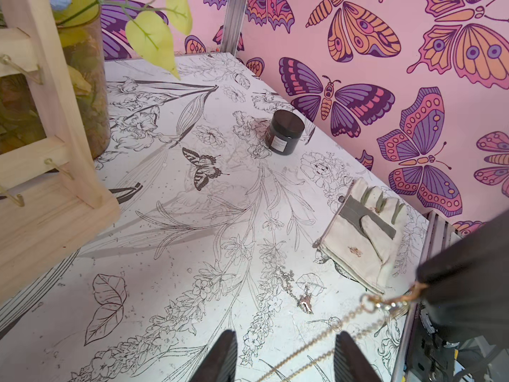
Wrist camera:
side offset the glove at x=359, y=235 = Right by 5 in.
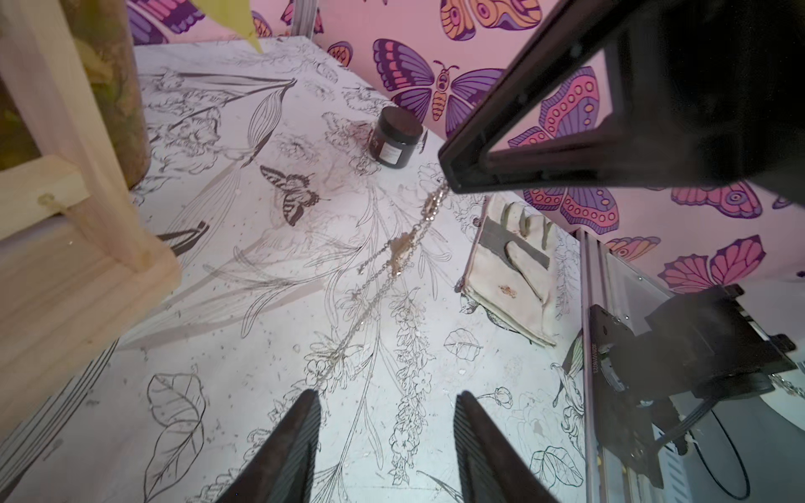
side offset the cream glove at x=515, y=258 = Right by 7 in.
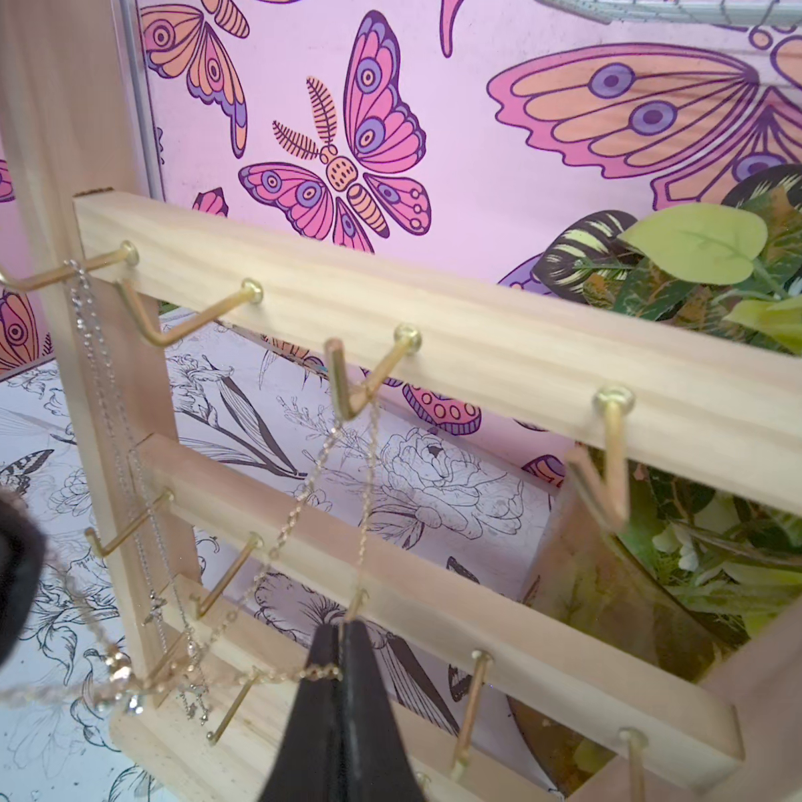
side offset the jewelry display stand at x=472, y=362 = Right by 1 in.
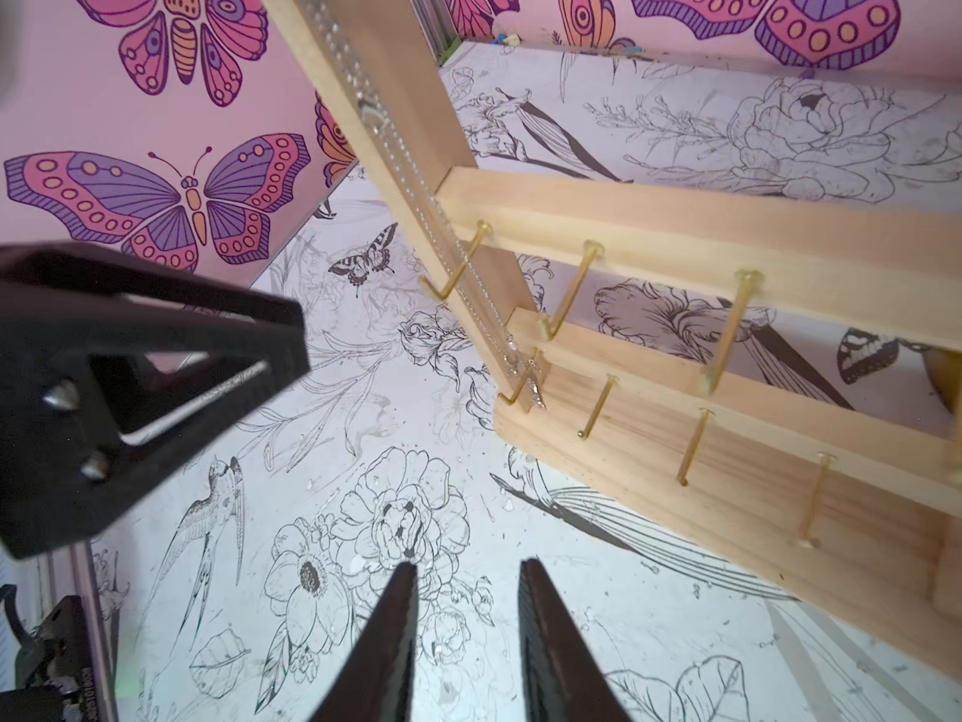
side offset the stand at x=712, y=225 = Right by 2 in.
